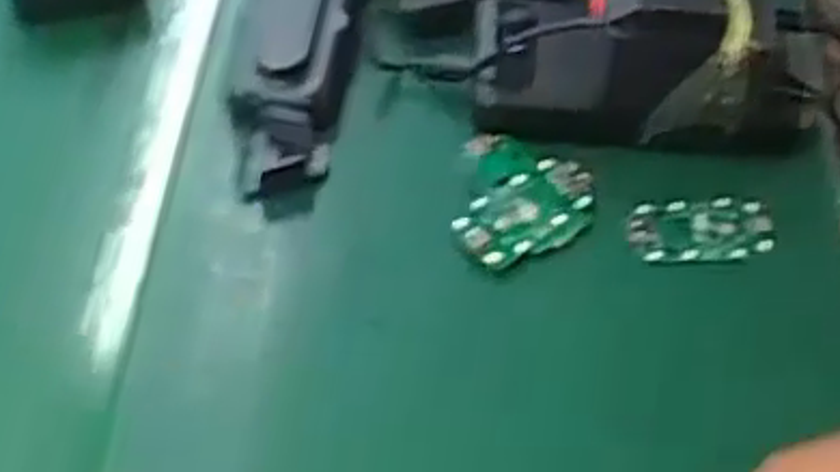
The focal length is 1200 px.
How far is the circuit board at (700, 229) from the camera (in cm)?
53.0
